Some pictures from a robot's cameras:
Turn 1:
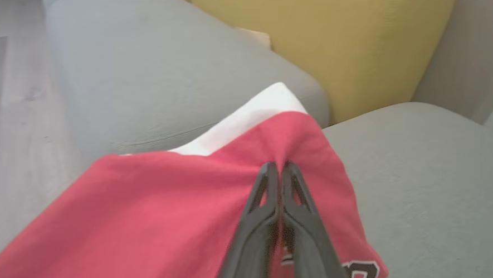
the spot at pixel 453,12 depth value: 69.2 cm
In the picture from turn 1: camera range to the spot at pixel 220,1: 116.8 cm
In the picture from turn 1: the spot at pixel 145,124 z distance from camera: 51.4 cm
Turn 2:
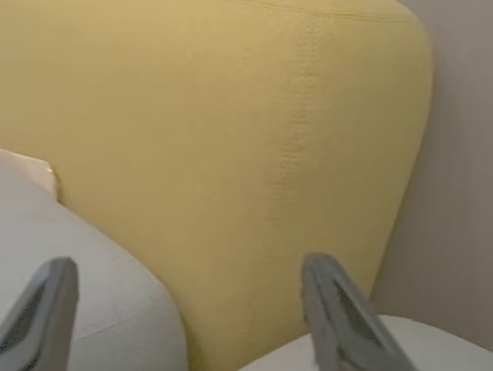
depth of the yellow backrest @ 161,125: 69.5 cm
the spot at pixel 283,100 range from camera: 59.9 cm
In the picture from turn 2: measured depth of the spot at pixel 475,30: 76.2 cm
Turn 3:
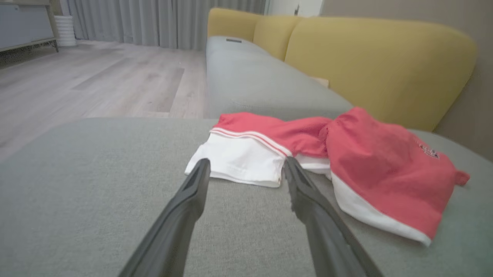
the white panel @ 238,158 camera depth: 27.2 cm
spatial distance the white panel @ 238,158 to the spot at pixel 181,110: 111.1 cm
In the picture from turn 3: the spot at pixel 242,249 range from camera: 18.1 cm
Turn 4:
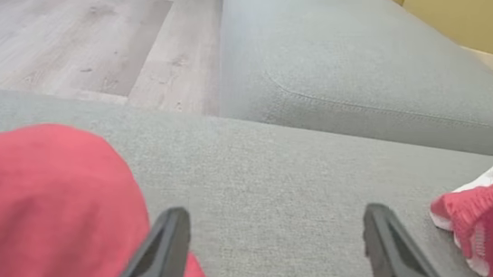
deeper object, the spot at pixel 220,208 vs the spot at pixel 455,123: the spot at pixel 455,123
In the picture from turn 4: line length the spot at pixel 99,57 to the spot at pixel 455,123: 118.5 cm
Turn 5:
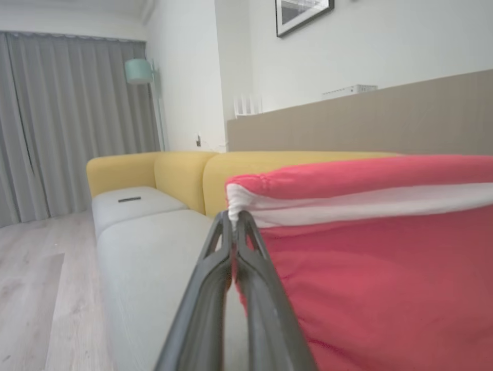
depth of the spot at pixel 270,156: 108.6 cm
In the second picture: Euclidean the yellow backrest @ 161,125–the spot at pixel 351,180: 23.2 cm
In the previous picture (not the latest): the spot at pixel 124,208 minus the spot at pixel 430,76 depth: -55.7 cm
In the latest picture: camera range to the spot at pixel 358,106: 98.1 cm
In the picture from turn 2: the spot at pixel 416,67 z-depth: 71.8 cm
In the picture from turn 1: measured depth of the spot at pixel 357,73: 67.8 cm
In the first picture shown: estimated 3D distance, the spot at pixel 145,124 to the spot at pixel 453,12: 84.1 cm
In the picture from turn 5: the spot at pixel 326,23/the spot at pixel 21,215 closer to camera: the spot at pixel 326,23
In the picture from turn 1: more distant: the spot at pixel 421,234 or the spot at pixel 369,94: the spot at pixel 369,94
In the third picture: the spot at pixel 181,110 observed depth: 126.3 cm
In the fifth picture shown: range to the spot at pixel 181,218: 128.9 cm
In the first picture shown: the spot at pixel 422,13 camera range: 60.5 cm
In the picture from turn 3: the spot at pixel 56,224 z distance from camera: 17.7 cm
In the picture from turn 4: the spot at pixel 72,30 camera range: 169.5 cm
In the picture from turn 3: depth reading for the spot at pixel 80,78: 149.4 cm
